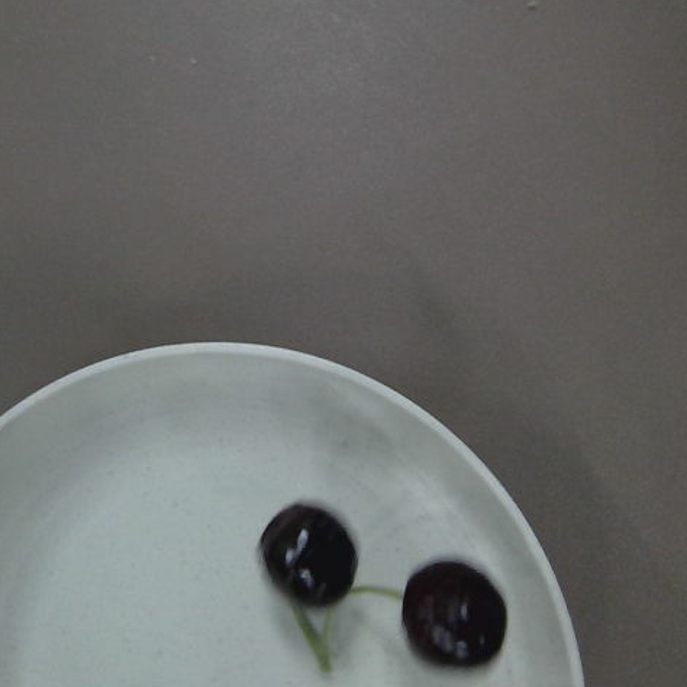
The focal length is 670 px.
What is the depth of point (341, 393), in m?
0.194
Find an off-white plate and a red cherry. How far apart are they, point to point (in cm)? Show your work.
Off-white plate: pixel (76, 542), depth ≈ 20.5 cm
Red cherry: pixel (306, 554), depth ≈ 19.4 cm
Offset in the image plane ≈ 7.0 cm
Depth offset = 20.5 - 19.4 = 1.1 cm
Total distance = sqrt(offset in the image plane^2 + depth offset^2) = sqrt(7.0^2 + 1.1^2) = 7.1 cm
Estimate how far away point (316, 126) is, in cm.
23.2
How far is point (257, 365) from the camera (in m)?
0.196
